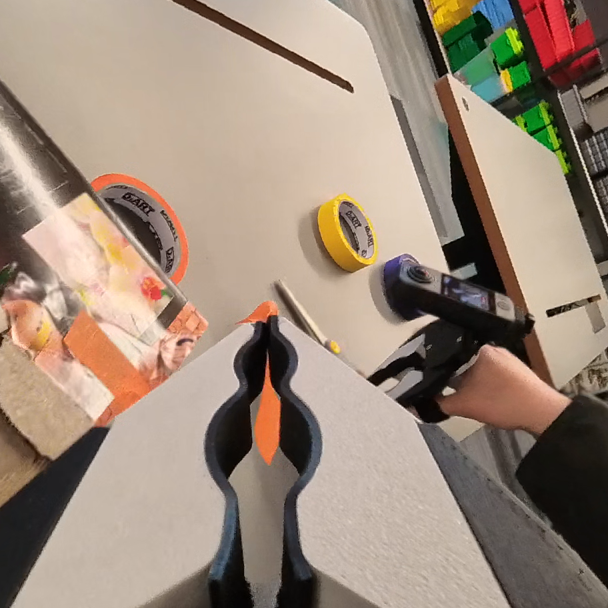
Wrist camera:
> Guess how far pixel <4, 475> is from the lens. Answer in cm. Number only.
24.1
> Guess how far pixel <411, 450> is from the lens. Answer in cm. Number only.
8.9
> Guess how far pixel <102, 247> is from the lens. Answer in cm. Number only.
33.2
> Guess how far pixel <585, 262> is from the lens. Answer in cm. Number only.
205.7
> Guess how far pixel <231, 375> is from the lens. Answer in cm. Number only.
10.8
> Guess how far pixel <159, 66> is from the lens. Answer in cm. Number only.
55.8
